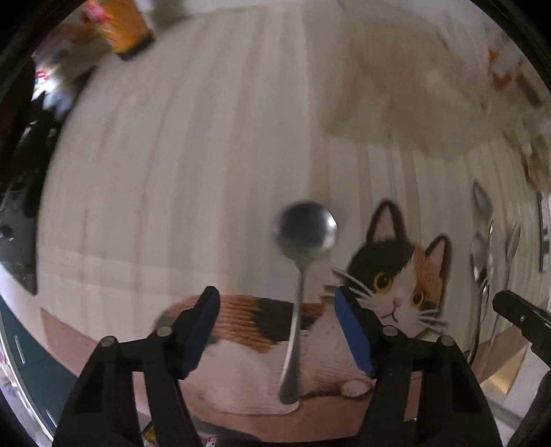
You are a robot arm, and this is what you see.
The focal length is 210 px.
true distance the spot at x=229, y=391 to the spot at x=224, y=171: 6.9 inches
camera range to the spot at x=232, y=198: 5.9 inches
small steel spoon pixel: x=303, y=261
